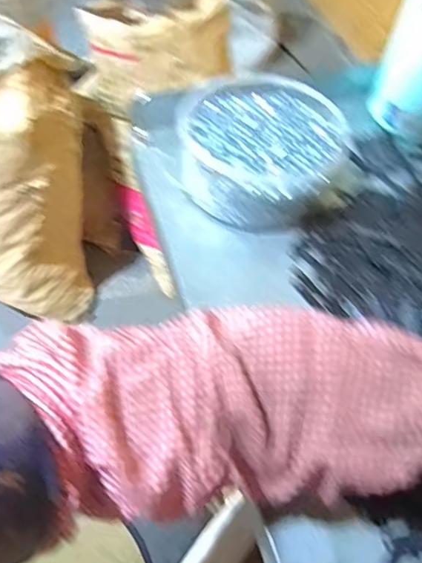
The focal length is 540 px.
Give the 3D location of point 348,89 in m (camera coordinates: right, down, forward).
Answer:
(0.159, -0.222, 0.652)

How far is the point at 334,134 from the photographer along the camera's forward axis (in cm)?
52.0

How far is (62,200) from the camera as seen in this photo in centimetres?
119.6

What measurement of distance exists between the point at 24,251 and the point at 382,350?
3.497 feet

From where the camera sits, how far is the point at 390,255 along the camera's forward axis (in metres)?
0.481

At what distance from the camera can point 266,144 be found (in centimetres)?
50.3

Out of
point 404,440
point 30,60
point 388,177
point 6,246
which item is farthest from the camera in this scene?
point 6,246

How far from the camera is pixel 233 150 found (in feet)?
1.628

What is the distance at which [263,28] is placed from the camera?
1926 mm

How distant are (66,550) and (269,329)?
15.54 inches

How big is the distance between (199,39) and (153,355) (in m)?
0.999

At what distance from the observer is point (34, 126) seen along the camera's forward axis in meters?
1.072

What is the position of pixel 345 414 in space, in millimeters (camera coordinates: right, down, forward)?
(68, 67, 269)

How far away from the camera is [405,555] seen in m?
0.337

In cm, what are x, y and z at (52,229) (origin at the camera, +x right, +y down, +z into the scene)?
(-36.3, -11.6, 121.6)

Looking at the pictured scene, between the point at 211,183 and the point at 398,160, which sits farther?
the point at 398,160

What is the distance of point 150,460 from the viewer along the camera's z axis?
0.266m

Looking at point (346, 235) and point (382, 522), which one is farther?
point (346, 235)

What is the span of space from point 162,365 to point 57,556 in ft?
1.228

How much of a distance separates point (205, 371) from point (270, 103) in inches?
13.52

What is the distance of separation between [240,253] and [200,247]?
39 millimetres

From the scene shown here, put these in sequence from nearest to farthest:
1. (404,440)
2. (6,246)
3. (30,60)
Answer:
(404,440), (30,60), (6,246)

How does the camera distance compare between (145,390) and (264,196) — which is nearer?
(145,390)
